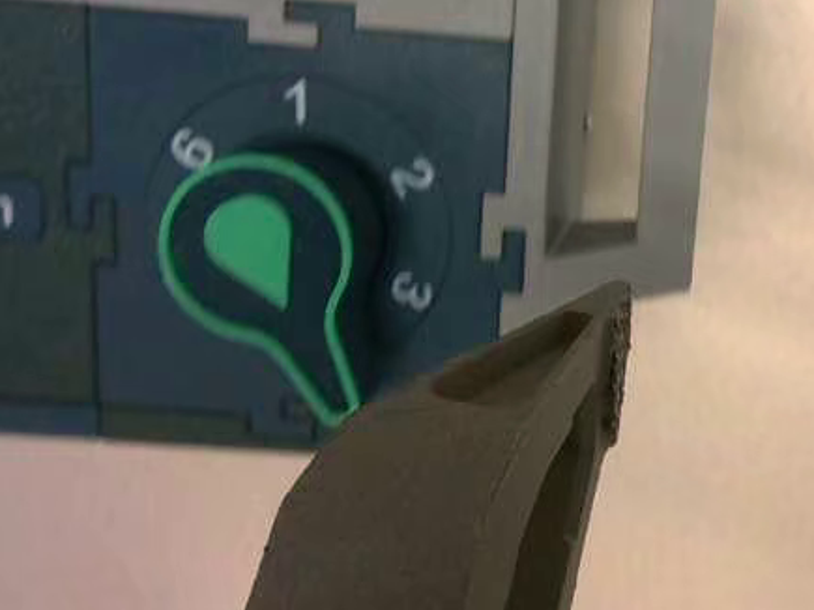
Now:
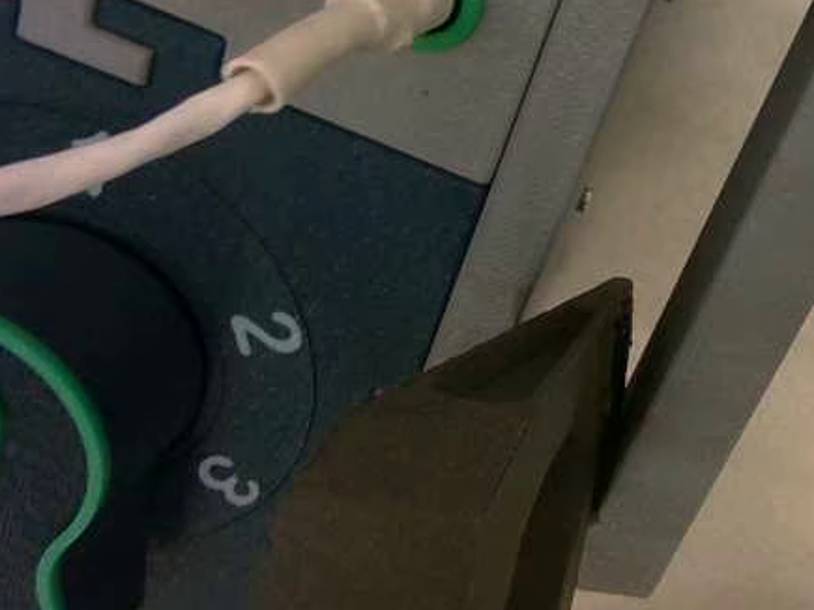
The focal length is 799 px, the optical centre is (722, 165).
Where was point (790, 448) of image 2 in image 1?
out of view
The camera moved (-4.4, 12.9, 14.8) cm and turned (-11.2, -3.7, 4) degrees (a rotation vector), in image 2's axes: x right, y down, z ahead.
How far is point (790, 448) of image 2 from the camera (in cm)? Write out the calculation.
Match in image 1: out of view, so can't triangulate
Estimated depth ~ 22.0 cm
